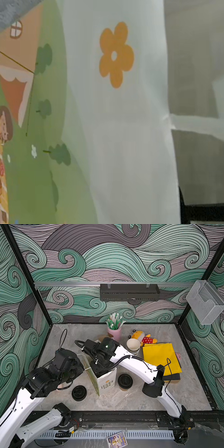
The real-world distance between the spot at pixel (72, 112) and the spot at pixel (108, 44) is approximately 4 cm.
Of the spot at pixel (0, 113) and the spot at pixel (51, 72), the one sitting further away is the spot at pixel (0, 113).
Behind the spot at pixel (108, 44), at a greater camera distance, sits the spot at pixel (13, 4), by 22 cm.
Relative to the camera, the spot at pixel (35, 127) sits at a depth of 20 cm.
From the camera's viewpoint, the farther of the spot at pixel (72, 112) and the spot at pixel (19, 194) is the spot at pixel (19, 194).
